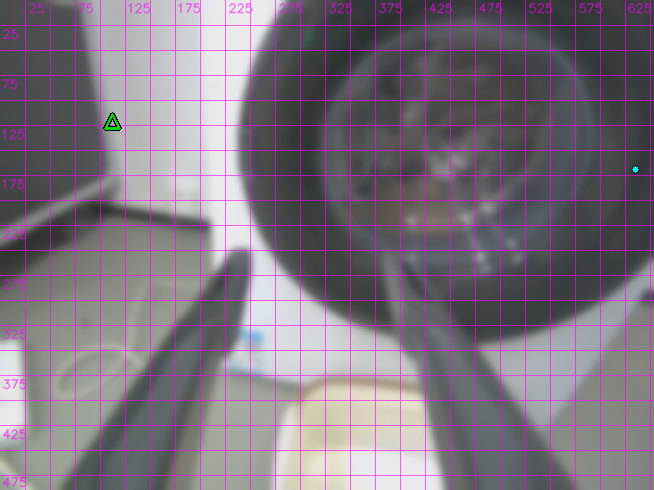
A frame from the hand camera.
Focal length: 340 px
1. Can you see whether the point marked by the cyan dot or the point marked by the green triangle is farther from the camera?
the point marked by the green triangle
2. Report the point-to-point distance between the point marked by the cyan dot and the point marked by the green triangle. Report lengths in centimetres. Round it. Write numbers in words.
one hundred twenty-six centimetres
